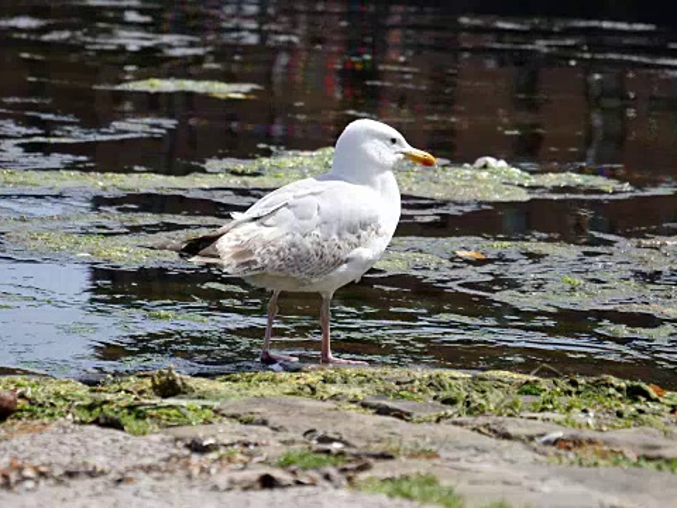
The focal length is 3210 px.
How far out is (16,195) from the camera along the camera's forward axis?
25049 mm

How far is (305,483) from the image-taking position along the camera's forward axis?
1050 centimetres

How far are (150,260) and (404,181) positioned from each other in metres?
7.33

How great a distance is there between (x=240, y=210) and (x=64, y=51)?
75.5 ft

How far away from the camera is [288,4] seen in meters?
72.3

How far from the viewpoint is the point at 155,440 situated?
11.9 m

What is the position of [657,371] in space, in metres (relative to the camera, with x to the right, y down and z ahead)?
(1.73, 0.64, 17.38)

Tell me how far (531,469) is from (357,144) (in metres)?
6.78

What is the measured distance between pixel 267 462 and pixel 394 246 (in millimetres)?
11795

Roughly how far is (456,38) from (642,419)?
46.0m

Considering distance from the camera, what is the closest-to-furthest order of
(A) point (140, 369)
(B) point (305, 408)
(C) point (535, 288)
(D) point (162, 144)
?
1. (B) point (305, 408)
2. (A) point (140, 369)
3. (C) point (535, 288)
4. (D) point (162, 144)

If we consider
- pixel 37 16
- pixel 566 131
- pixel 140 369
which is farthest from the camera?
pixel 37 16

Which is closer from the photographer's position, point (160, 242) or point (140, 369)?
point (140, 369)

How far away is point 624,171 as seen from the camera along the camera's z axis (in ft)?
104

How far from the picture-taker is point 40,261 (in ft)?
68.4

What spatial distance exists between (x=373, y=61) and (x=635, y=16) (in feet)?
79.3

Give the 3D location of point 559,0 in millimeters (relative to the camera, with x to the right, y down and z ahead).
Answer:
(5412, -6208, 78822)

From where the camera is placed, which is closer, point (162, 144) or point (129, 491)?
point (129, 491)

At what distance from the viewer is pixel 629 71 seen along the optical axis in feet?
168

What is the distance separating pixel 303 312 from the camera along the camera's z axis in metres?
19.6

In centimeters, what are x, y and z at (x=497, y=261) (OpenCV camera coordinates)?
(111, 5, 2242)

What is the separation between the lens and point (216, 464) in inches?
437

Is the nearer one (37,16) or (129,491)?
(129,491)
